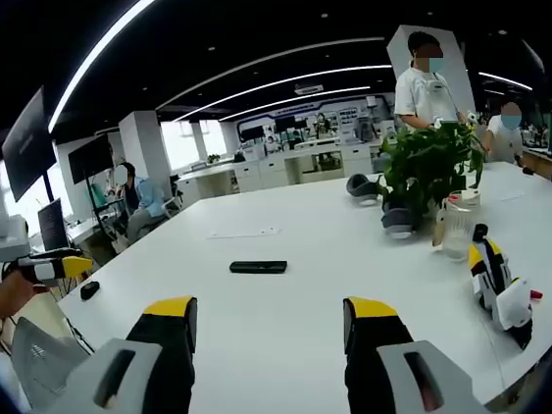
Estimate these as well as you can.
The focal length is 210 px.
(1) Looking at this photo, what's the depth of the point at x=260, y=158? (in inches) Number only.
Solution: 127
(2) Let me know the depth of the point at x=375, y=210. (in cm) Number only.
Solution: 66
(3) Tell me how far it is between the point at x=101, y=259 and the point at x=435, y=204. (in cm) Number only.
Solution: 286
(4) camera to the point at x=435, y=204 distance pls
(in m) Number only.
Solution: 0.43
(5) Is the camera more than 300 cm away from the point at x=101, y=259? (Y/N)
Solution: N
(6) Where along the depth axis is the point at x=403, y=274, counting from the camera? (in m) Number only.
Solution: 0.35
